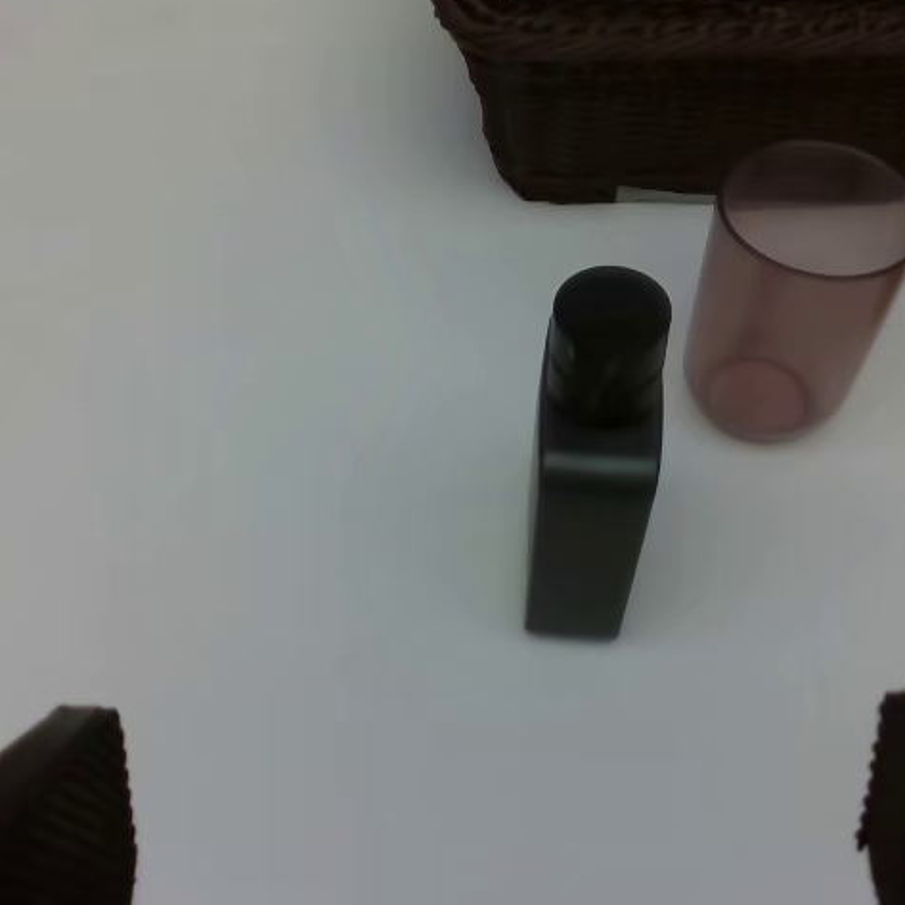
Q: The dark pump bottle stays put; to reach it, must the dark brown basket seen at (613, 87) move farther from the camera or closer to it?
A: closer
Q: The mauve cup won't move. To reach it, does the dark pump bottle go up or down in the image?
A: up
Q: Across the image, toward the mauve cup, which way does the dark pump bottle need to go? Left or right?
A: right
Q: If the mauve cup were picked up and set down at the dark brown basket seen at (613, 87), which way would it have moved across the image: left or right?
A: left
